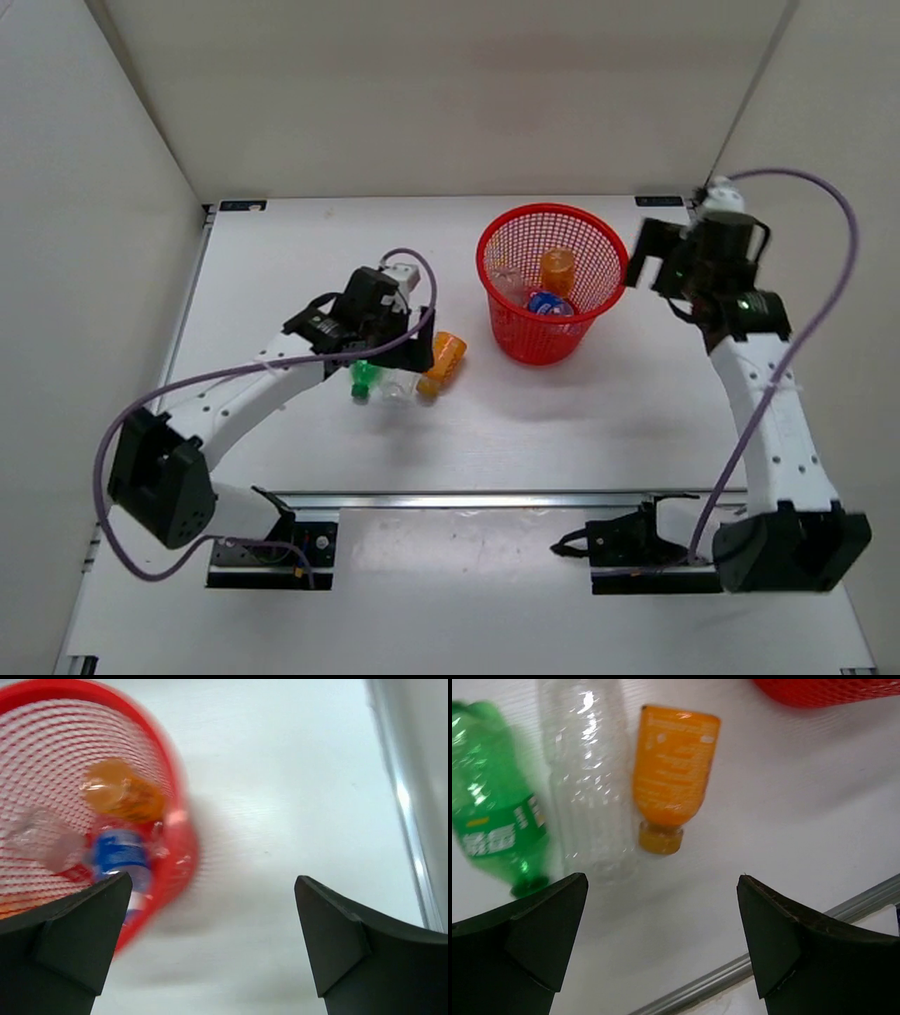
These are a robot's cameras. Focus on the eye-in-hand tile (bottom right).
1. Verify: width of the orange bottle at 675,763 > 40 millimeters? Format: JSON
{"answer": true}
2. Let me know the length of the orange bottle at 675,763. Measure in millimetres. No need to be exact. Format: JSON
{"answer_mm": 116}
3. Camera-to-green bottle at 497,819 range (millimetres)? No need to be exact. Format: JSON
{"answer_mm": 186}
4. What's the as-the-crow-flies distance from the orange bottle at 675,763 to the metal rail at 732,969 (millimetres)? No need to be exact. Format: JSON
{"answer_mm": 259}
